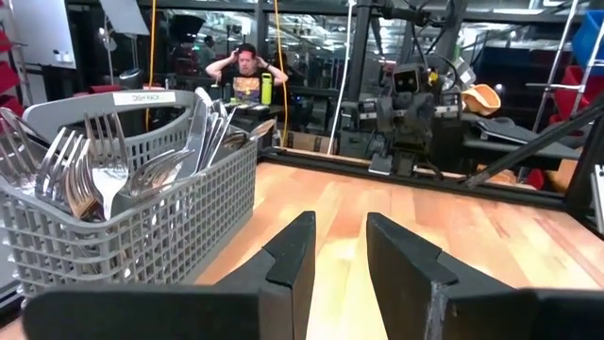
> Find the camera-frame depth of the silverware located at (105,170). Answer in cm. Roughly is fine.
Roughly 24 cm.
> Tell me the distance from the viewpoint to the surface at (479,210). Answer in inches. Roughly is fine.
Somewhere near 25 in.
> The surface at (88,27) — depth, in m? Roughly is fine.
Estimated at 3.32 m.
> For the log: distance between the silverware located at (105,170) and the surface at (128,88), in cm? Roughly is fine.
Straight line: 198 cm.
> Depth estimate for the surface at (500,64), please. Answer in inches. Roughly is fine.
Its depth is about 118 in.
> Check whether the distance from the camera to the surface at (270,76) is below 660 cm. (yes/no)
yes
